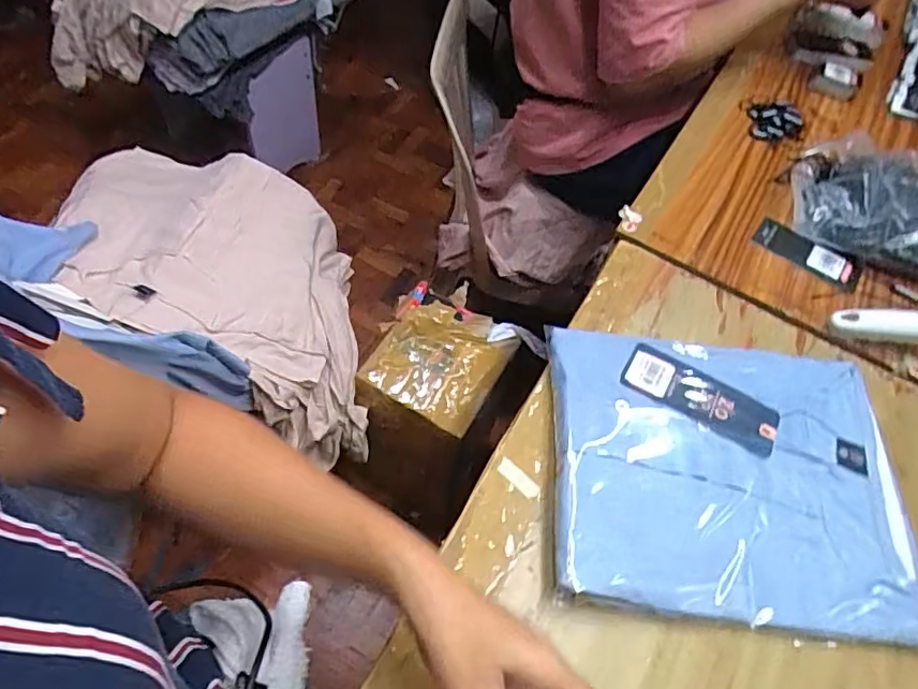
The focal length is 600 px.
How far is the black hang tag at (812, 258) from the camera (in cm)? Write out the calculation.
Opposite edges: (756, 229), (858, 280)
True span ≈ 11.7 cm
Apparent span = sqrt((858 - 756)^2 + (280 - 229)^2) = 114 px
Depth = focal length * true span / apparent span = 600 * 11.7 / 114 = 61.6 cm
